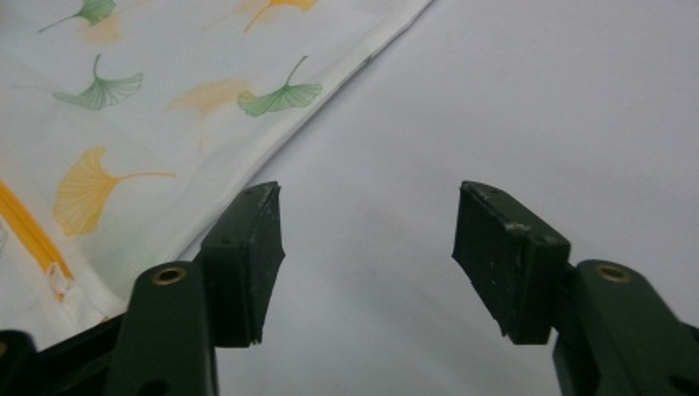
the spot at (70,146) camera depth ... 21 centimetres
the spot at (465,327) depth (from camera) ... 14 centimetres
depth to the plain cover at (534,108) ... 19 centimetres
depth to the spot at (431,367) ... 13 centimetres
